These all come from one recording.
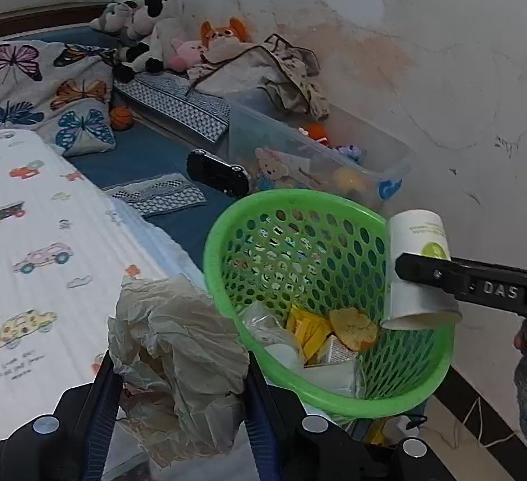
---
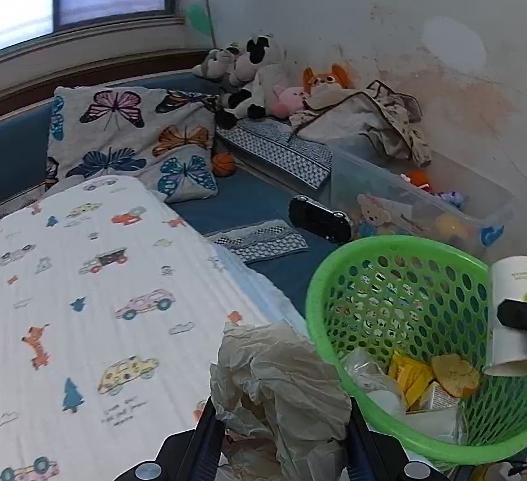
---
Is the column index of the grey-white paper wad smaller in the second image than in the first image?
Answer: No
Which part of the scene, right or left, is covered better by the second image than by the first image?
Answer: Left
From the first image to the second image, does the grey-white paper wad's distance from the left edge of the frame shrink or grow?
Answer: Grow
